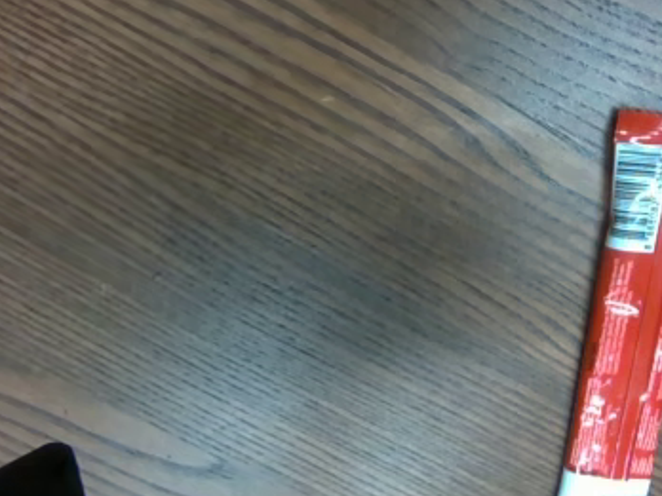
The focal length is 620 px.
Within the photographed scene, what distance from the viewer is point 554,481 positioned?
0.222 metres

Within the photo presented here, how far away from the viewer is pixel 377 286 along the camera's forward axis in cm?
21.1

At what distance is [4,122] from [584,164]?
0.189 m

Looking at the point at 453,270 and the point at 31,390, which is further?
the point at 31,390

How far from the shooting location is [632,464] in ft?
0.675

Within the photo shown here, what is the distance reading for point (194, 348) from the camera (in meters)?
0.228

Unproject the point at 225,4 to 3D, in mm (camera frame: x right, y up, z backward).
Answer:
(-31, 74, -193)

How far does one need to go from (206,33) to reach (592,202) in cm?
13.3

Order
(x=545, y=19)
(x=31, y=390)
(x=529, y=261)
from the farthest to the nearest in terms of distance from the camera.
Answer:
(x=31, y=390) → (x=529, y=261) → (x=545, y=19)

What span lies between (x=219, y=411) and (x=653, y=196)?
0.168m

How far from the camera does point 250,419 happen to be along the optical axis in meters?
0.233

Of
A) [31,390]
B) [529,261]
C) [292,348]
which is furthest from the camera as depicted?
[31,390]

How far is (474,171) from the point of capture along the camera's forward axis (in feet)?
0.640

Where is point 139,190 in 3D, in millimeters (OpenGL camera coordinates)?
(-63, 19, -214)

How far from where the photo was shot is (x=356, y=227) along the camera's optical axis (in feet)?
0.676

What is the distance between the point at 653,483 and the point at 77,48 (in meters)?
0.250

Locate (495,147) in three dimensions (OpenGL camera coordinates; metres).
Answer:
(0.052, 0.032, -0.192)

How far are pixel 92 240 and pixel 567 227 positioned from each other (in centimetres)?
16.1

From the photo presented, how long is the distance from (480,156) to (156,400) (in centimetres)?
14.7

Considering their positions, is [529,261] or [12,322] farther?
[12,322]

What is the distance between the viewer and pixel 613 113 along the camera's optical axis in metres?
0.184

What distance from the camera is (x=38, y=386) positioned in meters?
0.242

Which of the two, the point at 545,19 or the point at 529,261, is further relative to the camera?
the point at 529,261
